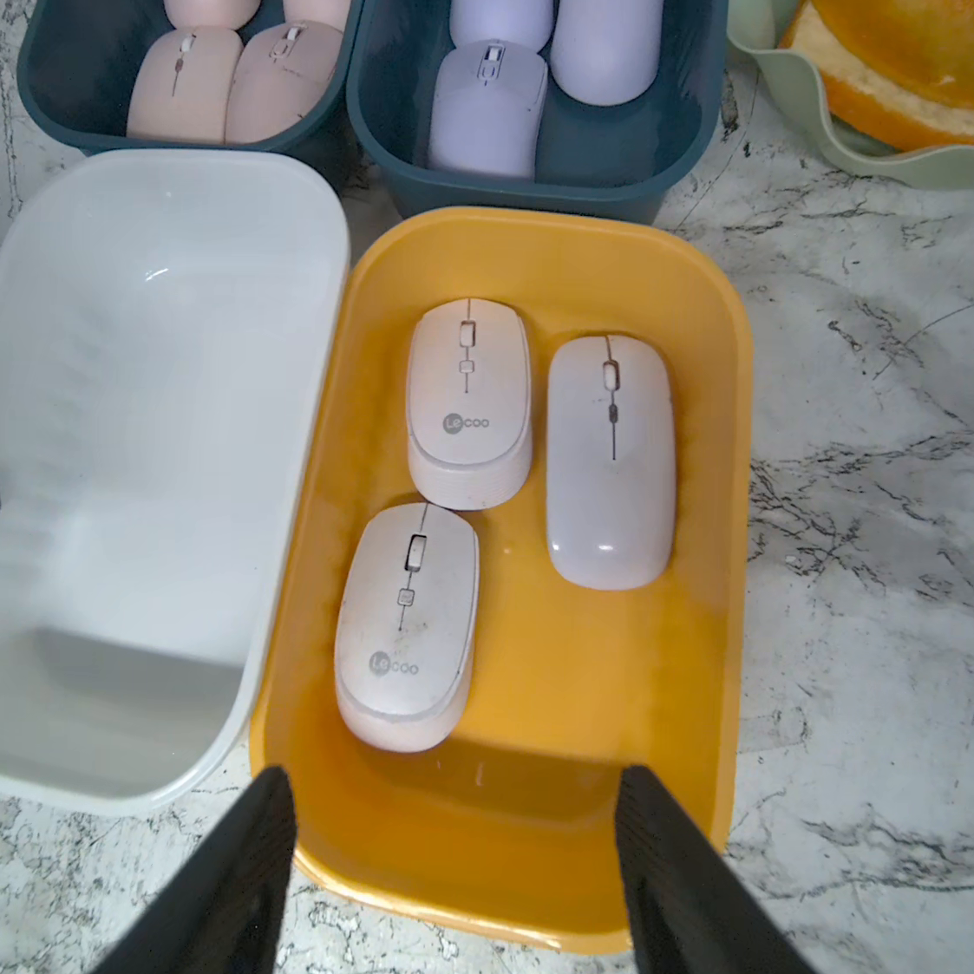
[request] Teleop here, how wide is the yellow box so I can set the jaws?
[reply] 6.3 inches.
